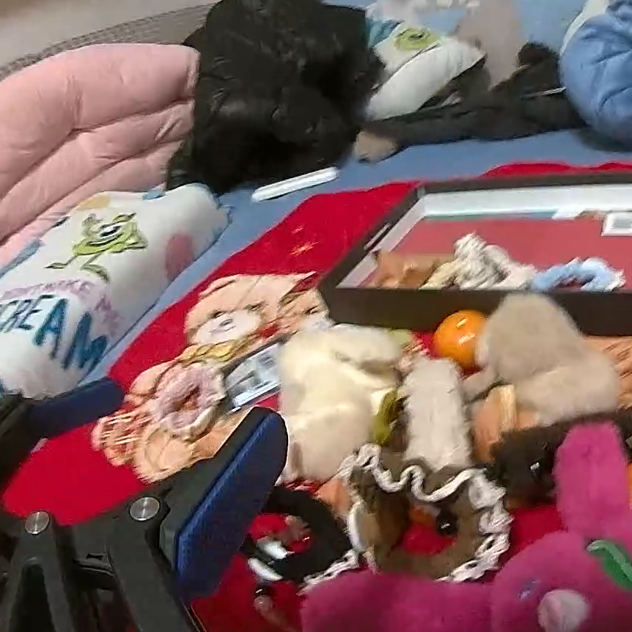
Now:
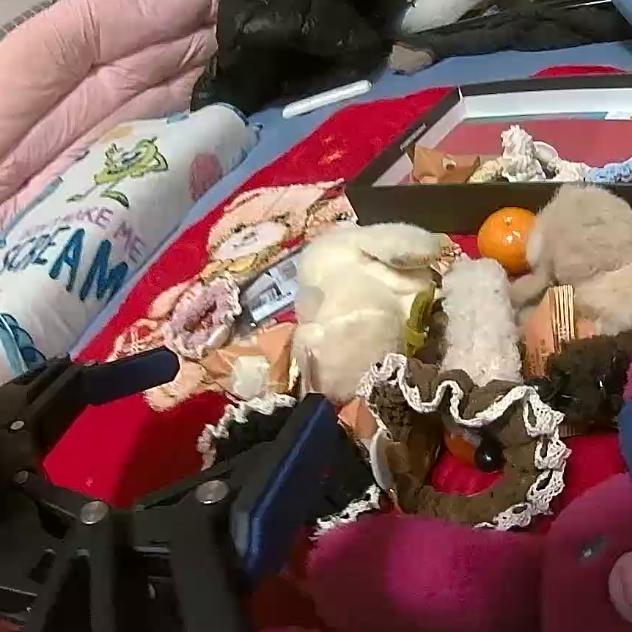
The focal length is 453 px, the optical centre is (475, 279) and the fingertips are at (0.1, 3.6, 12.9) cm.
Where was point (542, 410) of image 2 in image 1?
[485, 488]
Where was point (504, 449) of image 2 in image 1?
[457, 518]
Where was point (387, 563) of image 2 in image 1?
[364, 609]
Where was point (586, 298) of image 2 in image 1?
[526, 394]
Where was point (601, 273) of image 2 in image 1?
[539, 373]
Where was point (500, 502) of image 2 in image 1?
[455, 560]
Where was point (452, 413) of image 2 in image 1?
[414, 491]
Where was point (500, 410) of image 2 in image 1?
[452, 488]
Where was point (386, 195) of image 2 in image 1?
[353, 294]
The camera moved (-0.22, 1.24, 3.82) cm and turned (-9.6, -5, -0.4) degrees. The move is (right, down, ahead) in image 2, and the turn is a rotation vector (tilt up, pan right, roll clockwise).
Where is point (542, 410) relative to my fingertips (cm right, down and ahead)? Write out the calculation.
In image 1: (485, 488)
Lens distortion: too large to triangulate
Depth: about 12.3 cm
Right of the camera: about 1.9 cm
Down from the camera: about 3.7 cm
Offset = (right, down, depth) - fingertips = (1.9, 3.7, 12.3) - (0.1, 3.6, 12.9) = (1.8, 0.1, -0.6) cm
Would closing now pinch that exact spot? yes
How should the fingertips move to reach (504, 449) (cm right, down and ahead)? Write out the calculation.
In image 1: (457, 518)
Lens distortion: too large to triangulate
Depth: about 13.3 cm
Right of the camera: about 0.9 cm
Down from the camera: about 5.2 cm
Offset = (right, down, depth) - fingertips = (0.9, 5.2, 13.3) - (0.1, 3.6, 12.9) = (0.8, 1.6, 0.4) cm
Would closing now pinch that exact spot? maybe
